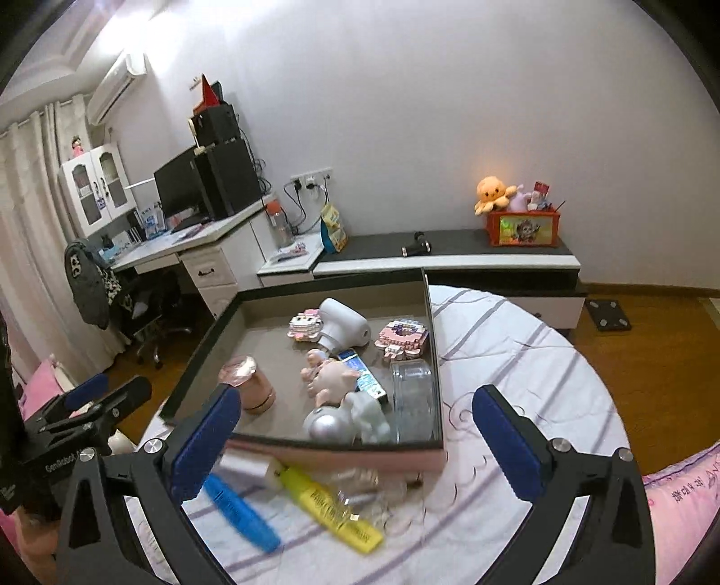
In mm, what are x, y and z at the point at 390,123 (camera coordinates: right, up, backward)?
(165, 843, -1050)

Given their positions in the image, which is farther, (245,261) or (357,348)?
(245,261)

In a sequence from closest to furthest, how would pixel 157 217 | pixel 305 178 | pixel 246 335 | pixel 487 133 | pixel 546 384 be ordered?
pixel 546 384 < pixel 246 335 < pixel 487 133 < pixel 305 178 < pixel 157 217

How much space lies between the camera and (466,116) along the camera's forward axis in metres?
0.933

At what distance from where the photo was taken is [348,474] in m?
0.193

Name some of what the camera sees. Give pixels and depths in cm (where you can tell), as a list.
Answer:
- clear plastic case (414, 396)
- blue tube (240, 513): 17.2 cm
- shallow box (315, 455): 18.7 cm
- small white bottle (245, 466): 19.3 cm
- yellow tube (330, 509): 17.4 cm

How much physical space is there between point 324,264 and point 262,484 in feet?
3.668

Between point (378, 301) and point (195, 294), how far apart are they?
226.7 cm

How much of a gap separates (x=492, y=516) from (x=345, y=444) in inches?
5.06

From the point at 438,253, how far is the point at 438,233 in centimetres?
21.9

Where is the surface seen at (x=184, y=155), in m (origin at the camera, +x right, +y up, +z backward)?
(-0.981, 0.887, -1.197)

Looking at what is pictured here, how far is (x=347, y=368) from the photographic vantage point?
239 millimetres

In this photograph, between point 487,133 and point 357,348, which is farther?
point 487,133

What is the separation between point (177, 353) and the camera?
5.386 ft

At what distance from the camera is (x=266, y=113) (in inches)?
44.34

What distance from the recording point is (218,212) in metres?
1.181

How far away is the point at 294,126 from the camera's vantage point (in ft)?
3.782

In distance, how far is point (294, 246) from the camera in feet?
4.626
